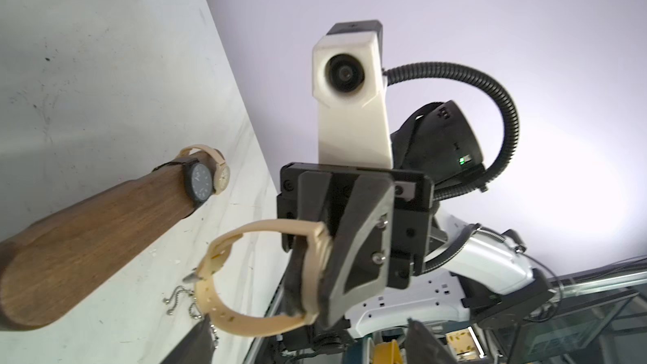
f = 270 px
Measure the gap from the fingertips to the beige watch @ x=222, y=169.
approx. 27.3 cm
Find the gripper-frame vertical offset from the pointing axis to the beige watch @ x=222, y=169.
5.3 cm down
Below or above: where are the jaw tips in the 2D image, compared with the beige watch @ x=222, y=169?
below
